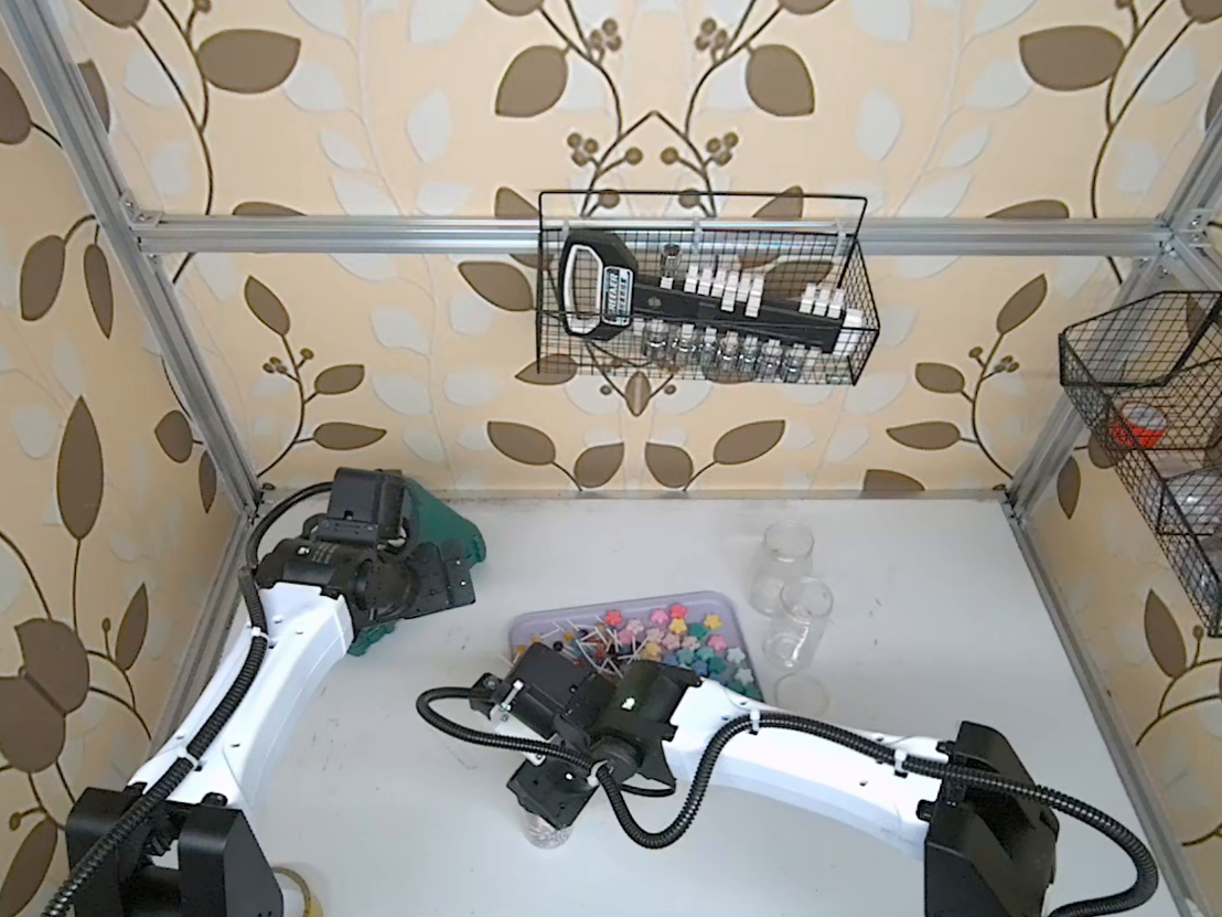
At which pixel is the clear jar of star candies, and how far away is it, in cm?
(788, 546), 102.2 cm
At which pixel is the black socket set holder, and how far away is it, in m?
(731, 318), 0.841 m
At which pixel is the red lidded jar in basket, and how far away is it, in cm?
(1144, 429), 82.7 cm
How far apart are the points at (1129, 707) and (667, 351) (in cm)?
74.6
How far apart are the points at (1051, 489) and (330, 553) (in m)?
1.08
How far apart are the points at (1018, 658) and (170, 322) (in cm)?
116.1
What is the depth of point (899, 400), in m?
1.13
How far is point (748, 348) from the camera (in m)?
0.89
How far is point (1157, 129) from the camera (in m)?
0.85
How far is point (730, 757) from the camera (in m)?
0.54
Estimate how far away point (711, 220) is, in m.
0.94
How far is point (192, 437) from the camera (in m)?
1.13
